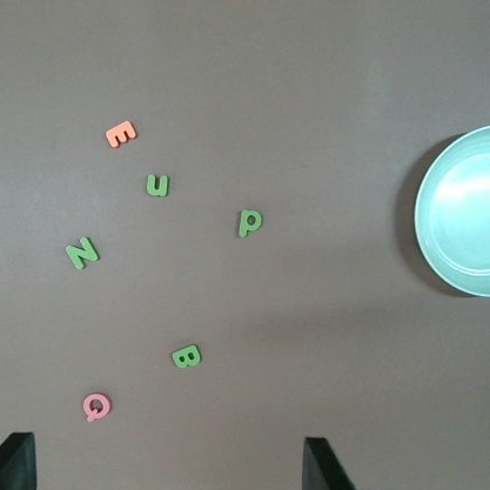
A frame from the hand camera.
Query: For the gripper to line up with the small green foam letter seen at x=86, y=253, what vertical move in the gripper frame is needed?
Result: 6.9 cm up.
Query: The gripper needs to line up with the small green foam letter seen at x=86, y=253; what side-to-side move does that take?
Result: Around 12.6 cm to the left.
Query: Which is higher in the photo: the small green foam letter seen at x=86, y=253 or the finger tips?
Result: In the photo, the small green foam letter seen at x=86, y=253 appears higher than the finger tips.
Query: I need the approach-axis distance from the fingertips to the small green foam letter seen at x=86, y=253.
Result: 39.2 cm more.
